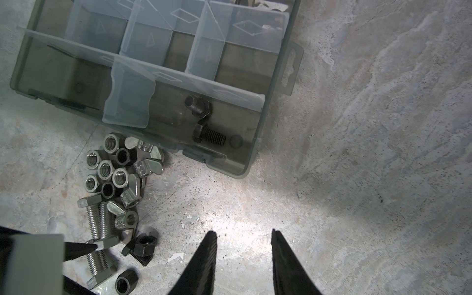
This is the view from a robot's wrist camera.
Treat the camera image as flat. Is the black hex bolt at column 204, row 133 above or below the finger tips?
above
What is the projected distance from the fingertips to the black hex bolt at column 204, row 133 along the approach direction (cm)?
10.3
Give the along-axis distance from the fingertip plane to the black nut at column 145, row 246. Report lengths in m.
0.057
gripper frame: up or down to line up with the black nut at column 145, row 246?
down
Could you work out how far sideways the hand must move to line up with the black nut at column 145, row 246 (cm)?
left by 10.7
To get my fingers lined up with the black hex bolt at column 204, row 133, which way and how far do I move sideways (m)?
left by 0.039
